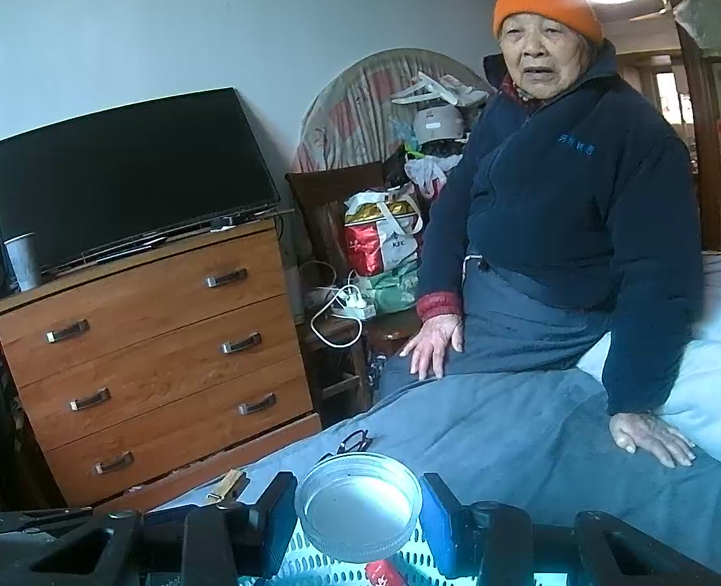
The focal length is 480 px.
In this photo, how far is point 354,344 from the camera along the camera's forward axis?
1765 mm

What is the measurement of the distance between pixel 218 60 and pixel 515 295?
152.4 cm

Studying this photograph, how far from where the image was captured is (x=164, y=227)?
4.995 ft

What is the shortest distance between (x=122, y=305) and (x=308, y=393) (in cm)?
70.0

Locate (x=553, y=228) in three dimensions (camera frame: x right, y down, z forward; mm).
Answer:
(348, -124, 834)

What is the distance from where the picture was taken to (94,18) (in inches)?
57.50

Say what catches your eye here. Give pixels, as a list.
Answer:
- round metal lid [359,513]

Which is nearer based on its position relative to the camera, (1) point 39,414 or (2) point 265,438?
(1) point 39,414

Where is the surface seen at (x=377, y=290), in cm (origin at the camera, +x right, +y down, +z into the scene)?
(6.2, -1.1, 183.1)

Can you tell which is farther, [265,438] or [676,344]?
[265,438]

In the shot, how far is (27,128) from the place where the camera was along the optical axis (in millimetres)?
1397

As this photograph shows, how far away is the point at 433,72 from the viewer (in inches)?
90.24

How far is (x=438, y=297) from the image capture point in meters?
1.082

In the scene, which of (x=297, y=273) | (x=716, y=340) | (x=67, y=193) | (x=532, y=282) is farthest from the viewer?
(x=297, y=273)

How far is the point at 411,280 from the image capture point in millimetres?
1866

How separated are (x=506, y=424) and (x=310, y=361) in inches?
39.67

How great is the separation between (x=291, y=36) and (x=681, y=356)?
191.2 cm

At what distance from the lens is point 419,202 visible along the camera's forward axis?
195.3cm
